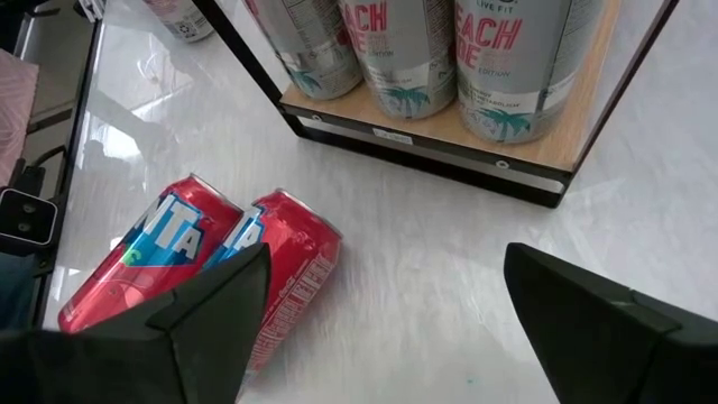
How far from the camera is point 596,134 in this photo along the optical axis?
0.228 metres

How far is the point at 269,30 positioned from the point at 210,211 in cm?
11.4

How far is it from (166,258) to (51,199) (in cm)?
22.3

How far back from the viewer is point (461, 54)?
0.553 ft

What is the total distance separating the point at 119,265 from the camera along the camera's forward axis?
216mm

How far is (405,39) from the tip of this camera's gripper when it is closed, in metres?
0.110

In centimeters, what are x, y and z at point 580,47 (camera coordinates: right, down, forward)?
(9.2, -6.3, 14.9)

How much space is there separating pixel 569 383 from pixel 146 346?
3.33 inches

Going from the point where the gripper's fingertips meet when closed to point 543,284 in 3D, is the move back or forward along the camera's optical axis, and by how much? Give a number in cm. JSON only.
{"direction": "back", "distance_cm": 2.2}

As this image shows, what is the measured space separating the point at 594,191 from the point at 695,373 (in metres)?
0.202

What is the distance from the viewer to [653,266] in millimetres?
200

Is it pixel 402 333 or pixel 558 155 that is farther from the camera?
pixel 402 333

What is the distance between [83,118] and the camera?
40.3cm

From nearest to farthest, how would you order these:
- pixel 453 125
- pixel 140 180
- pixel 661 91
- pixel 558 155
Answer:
pixel 558 155, pixel 453 125, pixel 661 91, pixel 140 180

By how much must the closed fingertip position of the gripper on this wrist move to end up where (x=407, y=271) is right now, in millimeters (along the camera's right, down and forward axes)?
(21, 28, 128)

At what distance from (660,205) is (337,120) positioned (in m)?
0.205

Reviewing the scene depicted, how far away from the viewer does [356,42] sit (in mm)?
186

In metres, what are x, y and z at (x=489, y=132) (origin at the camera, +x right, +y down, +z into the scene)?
(0.072, -0.036, 0.199)

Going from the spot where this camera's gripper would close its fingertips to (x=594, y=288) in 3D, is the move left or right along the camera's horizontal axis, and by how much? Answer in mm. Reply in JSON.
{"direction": "right", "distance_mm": 36}

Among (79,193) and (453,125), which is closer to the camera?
(453,125)

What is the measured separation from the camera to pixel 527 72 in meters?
0.152

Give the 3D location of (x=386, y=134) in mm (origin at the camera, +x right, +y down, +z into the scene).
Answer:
(18, -43, 239)

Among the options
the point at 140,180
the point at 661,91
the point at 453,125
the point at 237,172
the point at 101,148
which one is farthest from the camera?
the point at 101,148

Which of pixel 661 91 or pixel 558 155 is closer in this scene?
pixel 558 155

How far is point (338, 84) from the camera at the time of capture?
23.4 centimetres

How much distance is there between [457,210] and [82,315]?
0.771 feet

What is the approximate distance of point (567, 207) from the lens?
0.742ft
